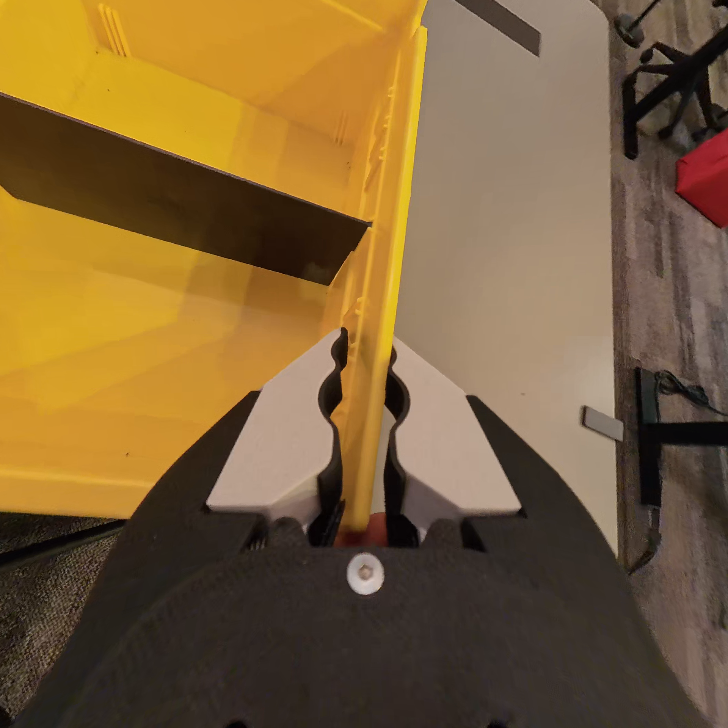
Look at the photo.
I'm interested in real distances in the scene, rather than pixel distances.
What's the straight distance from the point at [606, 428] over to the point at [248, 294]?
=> Straight-line distance, the point at [606, 428] to the point at [248, 294]: 32.0 centimetres.
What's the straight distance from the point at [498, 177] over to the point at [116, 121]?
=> Straight-line distance, the point at [498, 177] to the point at [116, 121]: 31.7 centimetres.
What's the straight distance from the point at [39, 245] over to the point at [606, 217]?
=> Straight-line distance, the point at [39, 245] to the point at [606, 217]: 50.1 centimetres.
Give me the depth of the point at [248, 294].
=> The distance between the camera and the point at [248, 294] comes out to 20.0 centimetres.
